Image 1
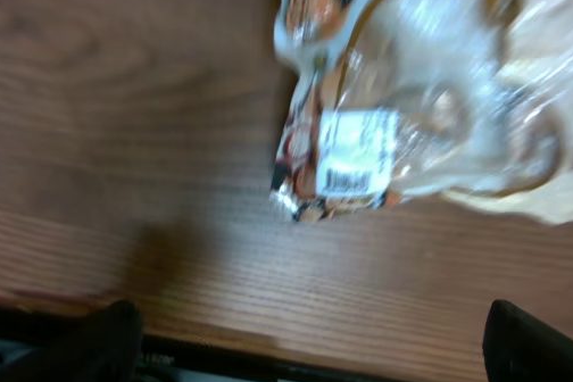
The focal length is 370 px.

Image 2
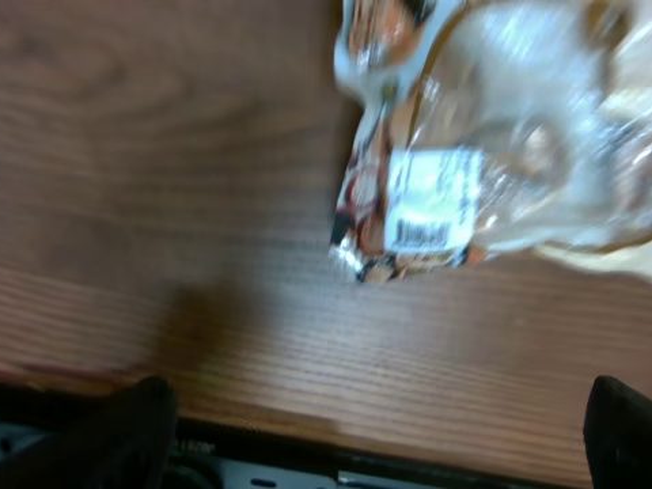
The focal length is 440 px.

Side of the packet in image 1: right.
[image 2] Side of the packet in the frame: right.
